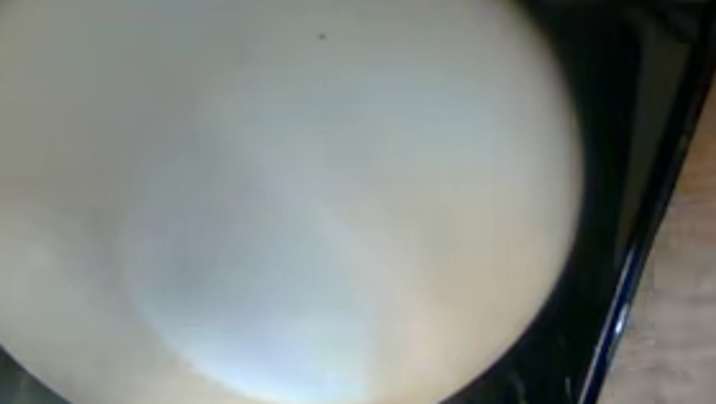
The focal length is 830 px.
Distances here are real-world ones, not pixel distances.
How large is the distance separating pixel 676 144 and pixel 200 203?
0.046m

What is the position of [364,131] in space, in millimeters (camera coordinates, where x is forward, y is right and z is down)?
(71, 0, -6)

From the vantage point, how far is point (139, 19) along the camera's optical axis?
64mm

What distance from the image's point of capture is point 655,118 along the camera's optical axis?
82 millimetres

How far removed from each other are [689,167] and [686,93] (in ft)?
0.062

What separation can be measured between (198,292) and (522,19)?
1.45 inches

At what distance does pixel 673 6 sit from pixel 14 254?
0.063 m

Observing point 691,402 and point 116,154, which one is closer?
point 116,154

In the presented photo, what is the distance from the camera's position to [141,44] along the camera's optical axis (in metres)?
0.065

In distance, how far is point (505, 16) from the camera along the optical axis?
0.071m

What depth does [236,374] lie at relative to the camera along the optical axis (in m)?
0.078

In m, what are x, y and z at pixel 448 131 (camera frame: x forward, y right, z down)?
(0.073, 0.007, -0.006)

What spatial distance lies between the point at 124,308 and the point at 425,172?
0.030 meters

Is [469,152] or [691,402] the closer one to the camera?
[469,152]

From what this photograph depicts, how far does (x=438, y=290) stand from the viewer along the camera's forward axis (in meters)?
0.079

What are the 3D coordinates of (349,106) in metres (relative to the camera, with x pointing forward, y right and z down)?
(0.070, -0.001, -0.008)

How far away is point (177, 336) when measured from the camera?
76 millimetres

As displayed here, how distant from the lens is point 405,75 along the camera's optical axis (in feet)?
0.229

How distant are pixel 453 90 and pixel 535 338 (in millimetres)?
30

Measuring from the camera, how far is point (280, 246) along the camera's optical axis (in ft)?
0.242
